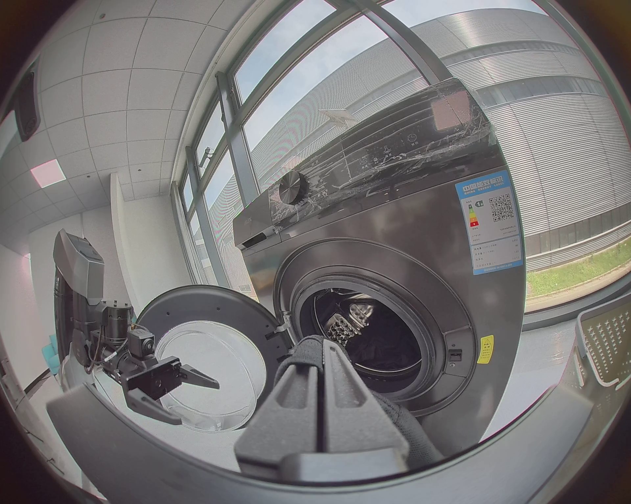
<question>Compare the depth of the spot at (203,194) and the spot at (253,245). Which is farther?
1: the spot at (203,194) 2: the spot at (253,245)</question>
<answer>1</answer>
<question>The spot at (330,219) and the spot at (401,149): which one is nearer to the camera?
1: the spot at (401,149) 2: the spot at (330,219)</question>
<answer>1</answer>
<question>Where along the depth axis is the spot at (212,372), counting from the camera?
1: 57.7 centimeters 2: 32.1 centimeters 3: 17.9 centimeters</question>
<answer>2</answer>
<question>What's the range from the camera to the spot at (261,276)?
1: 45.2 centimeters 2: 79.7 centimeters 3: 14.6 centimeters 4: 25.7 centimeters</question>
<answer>1</answer>
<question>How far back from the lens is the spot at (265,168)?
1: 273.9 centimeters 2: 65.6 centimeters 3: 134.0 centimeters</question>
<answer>3</answer>
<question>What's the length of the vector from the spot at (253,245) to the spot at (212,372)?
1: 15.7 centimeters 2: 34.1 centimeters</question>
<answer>2</answer>
